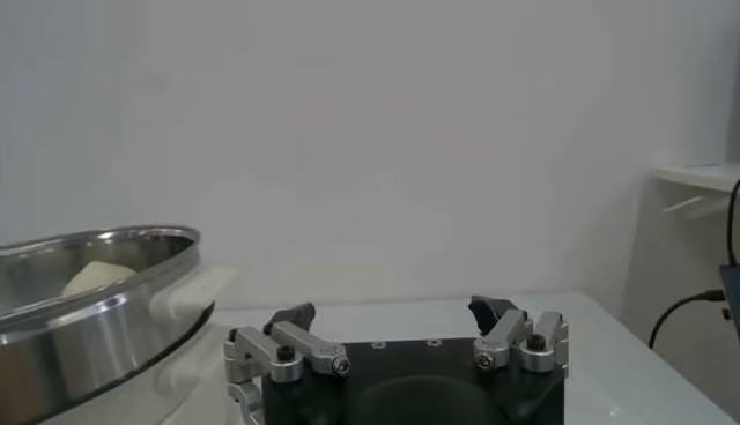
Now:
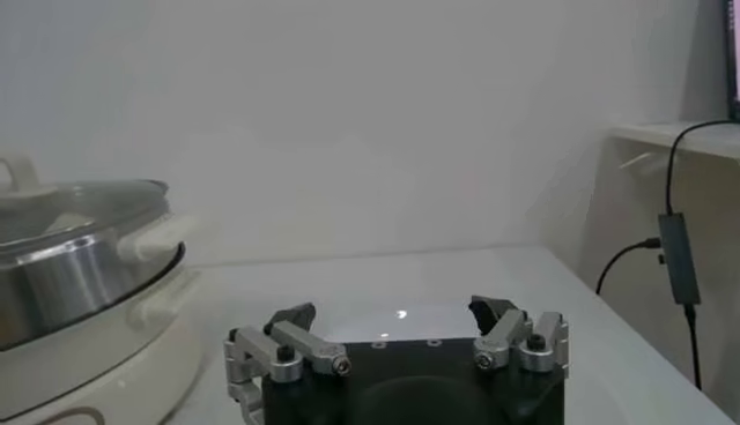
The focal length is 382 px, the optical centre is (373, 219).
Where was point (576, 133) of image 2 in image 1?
[616, 176]
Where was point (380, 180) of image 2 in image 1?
[412, 225]
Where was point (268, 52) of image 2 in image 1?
[301, 98]
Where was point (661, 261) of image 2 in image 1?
[727, 316]
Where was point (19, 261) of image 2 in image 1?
[48, 326]
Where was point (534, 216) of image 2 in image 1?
[574, 262]
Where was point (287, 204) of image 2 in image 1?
[315, 249]
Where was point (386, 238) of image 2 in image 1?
[417, 285]
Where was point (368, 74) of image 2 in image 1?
[400, 118]
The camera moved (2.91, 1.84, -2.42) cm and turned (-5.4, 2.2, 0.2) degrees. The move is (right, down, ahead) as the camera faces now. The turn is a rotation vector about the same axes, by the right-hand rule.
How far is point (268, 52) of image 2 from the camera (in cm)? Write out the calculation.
In image 1: (301, 98)
Lens distortion: small
With the camera's turn undone = (301, 98) rotated by (5.4, -2.2, -0.2) degrees = (282, 56)
Disparity in x = 282 − 268 = 14 px
Pixels from centre = 282 − 373 = -91 px
Depth = (focal length × move right − pixels from centre × move ahead) / disparity = (382 × 2.91 − (-91) × (-2.42)) / 14 = (1111.62 − 220.22) / 14 = 891.4 / 14 = 63.7 cm
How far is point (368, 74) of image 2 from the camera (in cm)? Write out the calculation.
In image 1: (400, 118)
Lens distortion: small
With the camera's turn undone = (400, 118) rotated by (5.4, -2.2, -0.2) degrees = (385, 79)
Disparity in x = 385 − 368 = 17 px
Pixels from centre = 385 − 373 = 12 px
Depth = (focal length × move right − pixels from centre × move ahead) / disparity = (382 × 2.91 − 12 × (-2.42)) / 17 = (1111.62 − (-29.04)) / 17 = 1140.66 / 17 = 67.1 cm
